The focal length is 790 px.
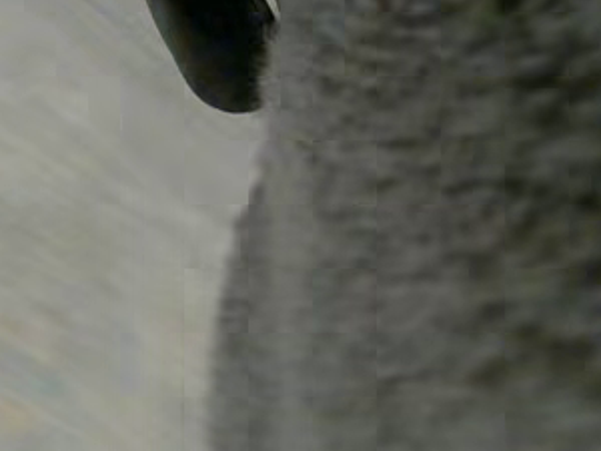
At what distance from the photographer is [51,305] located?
540mm

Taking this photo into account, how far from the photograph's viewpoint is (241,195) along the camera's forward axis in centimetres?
60.2

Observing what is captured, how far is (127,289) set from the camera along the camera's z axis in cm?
56.1

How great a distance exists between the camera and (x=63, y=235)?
54.9 cm

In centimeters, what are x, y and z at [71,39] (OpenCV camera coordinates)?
(-17.1, -13.9, 57.1)

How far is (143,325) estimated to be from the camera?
0.562 meters

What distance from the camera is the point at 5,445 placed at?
20.40 inches

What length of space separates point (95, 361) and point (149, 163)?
0.148 meters

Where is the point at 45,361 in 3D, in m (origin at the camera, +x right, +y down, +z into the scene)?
(-0.175, 0.093, 0.534)

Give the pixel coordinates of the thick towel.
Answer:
(569, 255)

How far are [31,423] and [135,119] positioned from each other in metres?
0.227

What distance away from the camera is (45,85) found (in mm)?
559

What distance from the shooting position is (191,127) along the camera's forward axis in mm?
595
